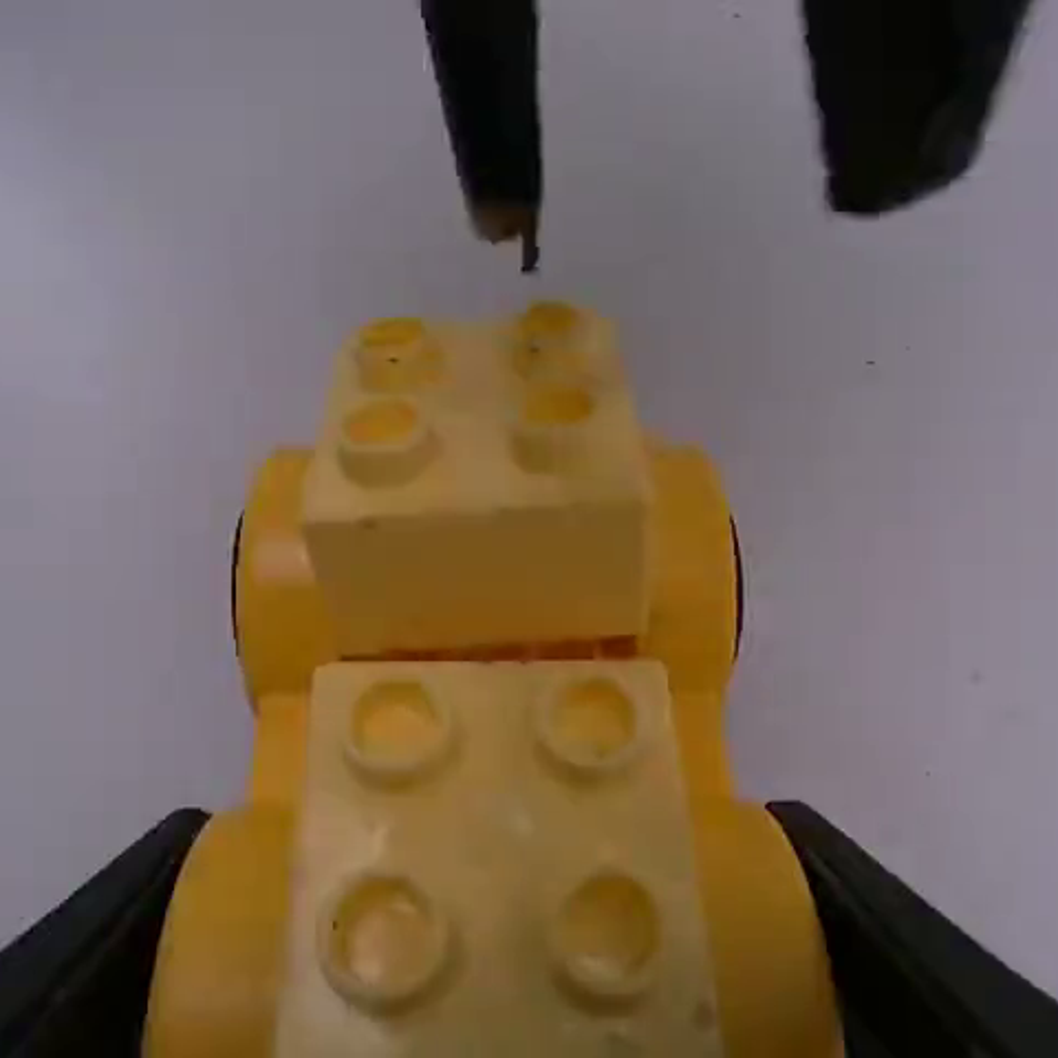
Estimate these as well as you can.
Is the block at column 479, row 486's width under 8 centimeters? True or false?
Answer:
true
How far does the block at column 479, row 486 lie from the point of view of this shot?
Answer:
around 7.7 centimeters
